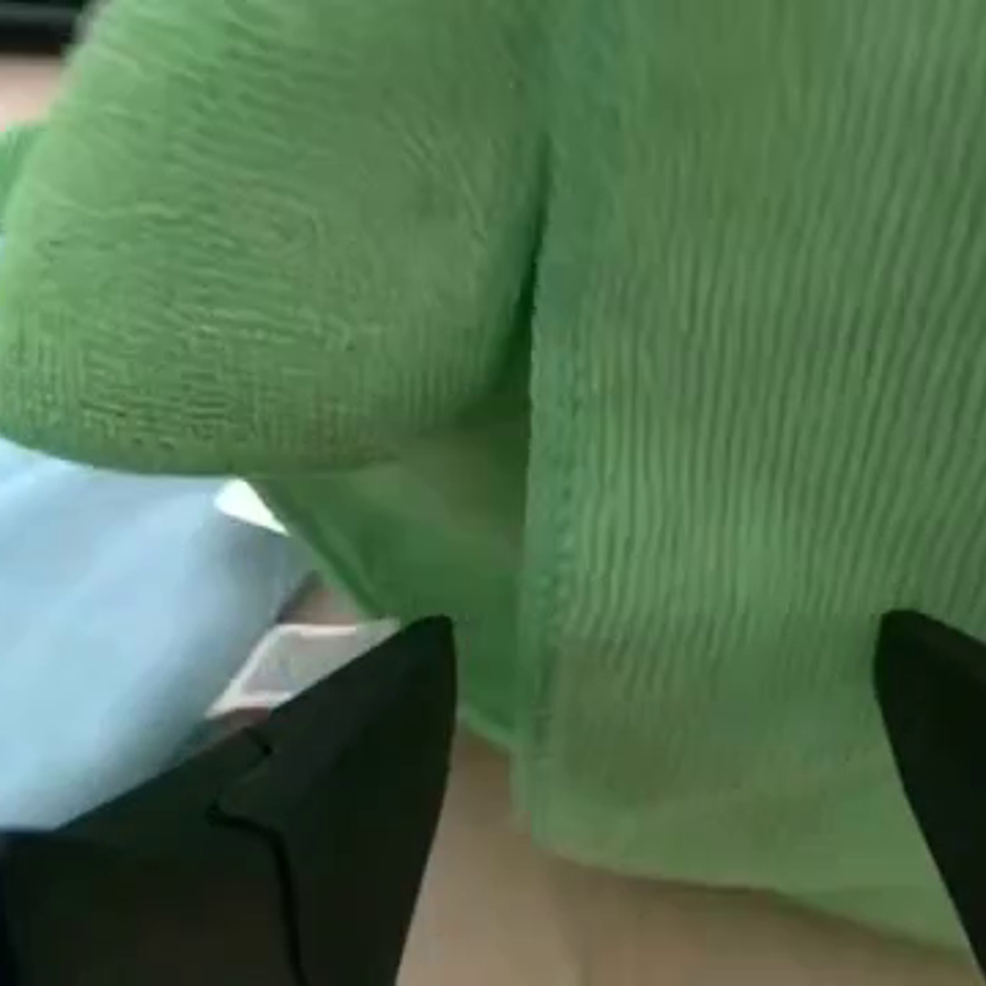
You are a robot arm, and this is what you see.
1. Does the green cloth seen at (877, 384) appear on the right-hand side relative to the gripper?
Yes.
